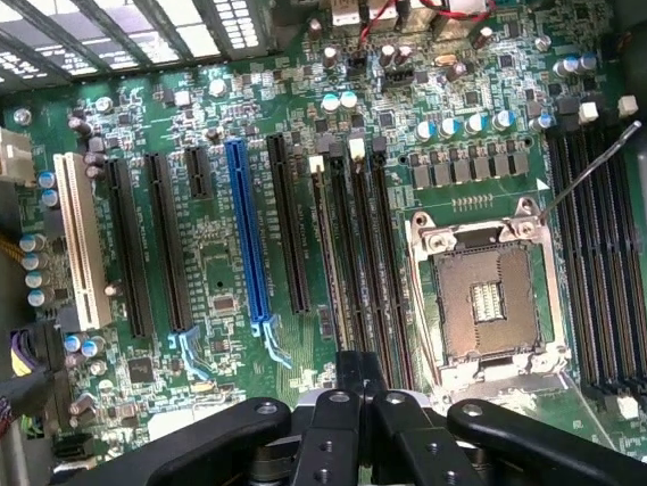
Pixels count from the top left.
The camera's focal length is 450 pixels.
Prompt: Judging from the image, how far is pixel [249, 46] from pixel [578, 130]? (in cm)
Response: 16.6 centimetres.

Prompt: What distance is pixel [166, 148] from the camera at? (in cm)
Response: 22.8 centimetres.

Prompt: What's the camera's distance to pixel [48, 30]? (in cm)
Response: 17.4 centimetres.

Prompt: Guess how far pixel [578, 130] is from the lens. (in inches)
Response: 8.6 inches.

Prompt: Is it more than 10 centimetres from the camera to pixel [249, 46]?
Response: Yes.

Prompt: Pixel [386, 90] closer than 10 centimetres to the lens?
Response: No.

